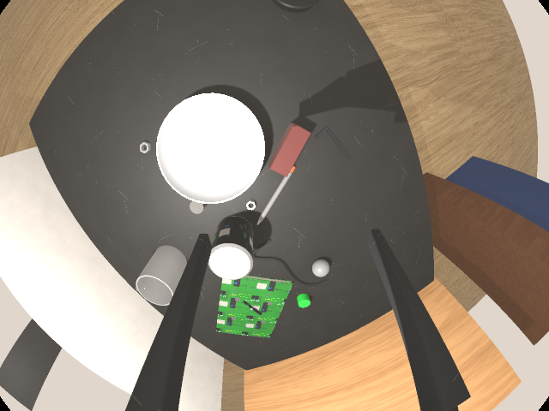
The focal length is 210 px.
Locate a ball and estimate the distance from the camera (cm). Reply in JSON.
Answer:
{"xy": [321, 268], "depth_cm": 42.8}

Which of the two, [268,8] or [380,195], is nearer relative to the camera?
[268,8]

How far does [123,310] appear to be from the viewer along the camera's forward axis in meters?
0.50

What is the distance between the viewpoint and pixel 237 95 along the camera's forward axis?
0.32 m

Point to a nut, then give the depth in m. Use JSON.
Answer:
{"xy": [250, 207], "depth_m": 0.396}

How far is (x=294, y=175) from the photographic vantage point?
38.5cm

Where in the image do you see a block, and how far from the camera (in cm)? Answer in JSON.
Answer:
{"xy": [288, 149], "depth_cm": 32.1}

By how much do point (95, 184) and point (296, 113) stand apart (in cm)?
45.8

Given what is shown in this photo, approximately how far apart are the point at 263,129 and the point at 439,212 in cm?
138.5

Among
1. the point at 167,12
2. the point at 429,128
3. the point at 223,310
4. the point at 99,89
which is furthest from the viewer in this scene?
the point at 429,128

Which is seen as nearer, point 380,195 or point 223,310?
point 380,195

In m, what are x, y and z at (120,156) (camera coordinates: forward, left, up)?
(0.335, 0.313, 0.100)

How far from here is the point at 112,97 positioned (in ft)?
0.95

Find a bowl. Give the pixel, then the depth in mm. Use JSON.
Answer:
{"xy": [210, 148], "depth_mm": 349}

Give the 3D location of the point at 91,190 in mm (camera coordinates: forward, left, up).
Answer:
(350, 424, 35)

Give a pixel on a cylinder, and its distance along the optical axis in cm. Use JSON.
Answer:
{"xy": [196, 207], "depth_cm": 36.6}

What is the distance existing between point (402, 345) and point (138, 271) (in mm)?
792

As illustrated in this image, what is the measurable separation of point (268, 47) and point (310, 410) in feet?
3.06

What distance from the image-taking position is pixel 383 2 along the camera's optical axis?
0.82m

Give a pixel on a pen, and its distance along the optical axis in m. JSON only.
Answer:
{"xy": [274, 196], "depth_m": 0.388}

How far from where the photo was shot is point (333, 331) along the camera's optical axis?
0.59 metres

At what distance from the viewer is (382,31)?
0.92 meters

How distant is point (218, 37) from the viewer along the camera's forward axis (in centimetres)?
27.7
